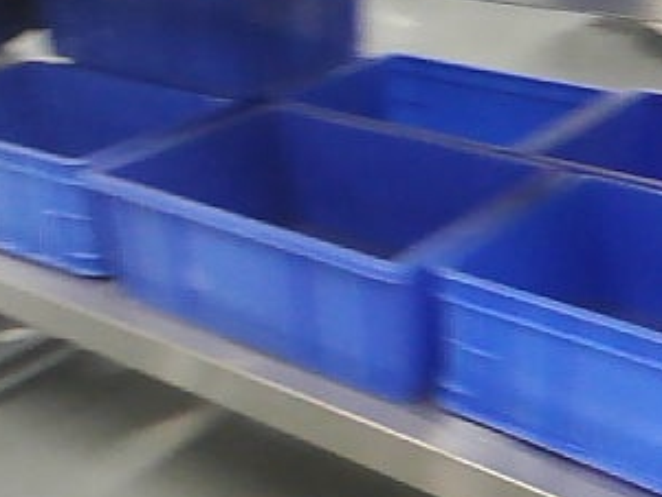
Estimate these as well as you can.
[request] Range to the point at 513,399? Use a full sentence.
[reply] From where the picture was taken, the point at 513,399 is about 1057 mm away.
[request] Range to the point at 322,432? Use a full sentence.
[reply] From where the picture was taken, the point at 322,432 is about 1138 mm away.
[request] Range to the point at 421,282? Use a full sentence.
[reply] From where the picture was taken, the point at 421,282 is about 1077 mm away.
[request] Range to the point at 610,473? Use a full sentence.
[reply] From where the picture was taken, the point at 610,473 is about 1012 mm away.
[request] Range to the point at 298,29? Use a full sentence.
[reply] From where the picture was taken, the point at 298,29 is about 1665 mm away.
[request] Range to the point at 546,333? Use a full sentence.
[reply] From where the picture was taken, the point at 546,333 is about 999 mm away.
